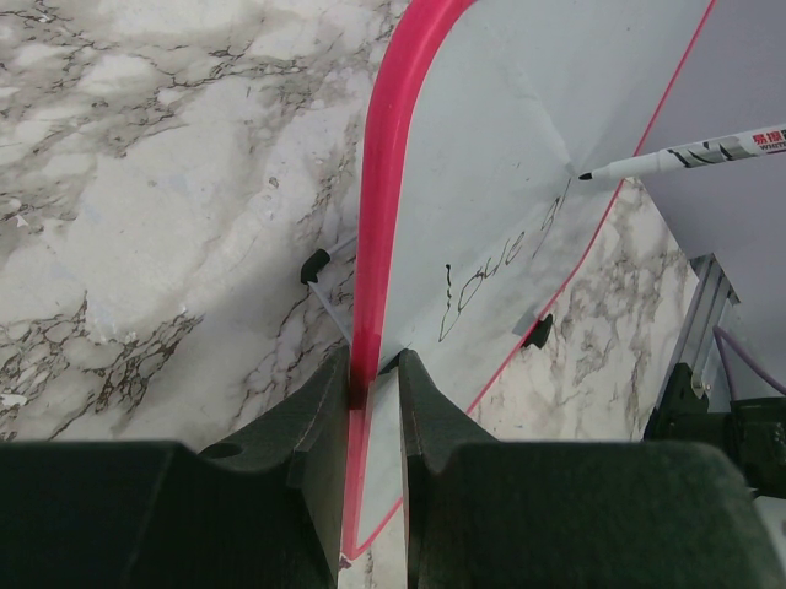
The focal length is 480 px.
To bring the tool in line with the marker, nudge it right.
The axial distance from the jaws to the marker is 3.3 inches.
